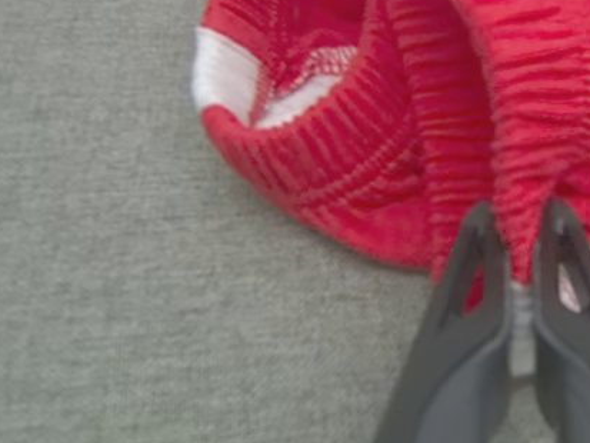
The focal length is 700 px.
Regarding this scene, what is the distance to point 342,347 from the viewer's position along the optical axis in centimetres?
12.3

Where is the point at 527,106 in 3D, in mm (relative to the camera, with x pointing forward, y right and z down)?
(98, 33, -17)

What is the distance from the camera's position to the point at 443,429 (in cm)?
6.8

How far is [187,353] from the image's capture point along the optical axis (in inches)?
4.95

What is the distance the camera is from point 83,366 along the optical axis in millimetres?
127

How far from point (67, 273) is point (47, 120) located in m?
0.038

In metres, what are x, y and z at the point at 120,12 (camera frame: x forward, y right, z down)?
(0.182, -0.039, -0.049)

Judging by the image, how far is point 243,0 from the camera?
0.479 ft

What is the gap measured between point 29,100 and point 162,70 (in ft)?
0.083

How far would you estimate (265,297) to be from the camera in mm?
130

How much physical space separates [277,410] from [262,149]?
4.4 centimetres

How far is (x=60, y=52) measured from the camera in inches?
6.84

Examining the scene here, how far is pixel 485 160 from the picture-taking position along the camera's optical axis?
113 millimetres

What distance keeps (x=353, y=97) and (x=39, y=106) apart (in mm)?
71

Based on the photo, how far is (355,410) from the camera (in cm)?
11.6

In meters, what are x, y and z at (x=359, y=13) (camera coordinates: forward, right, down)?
(0.146, 0.013, -0.043)

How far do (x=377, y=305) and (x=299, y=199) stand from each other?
2.4 cm

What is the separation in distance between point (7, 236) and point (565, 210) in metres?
0.097
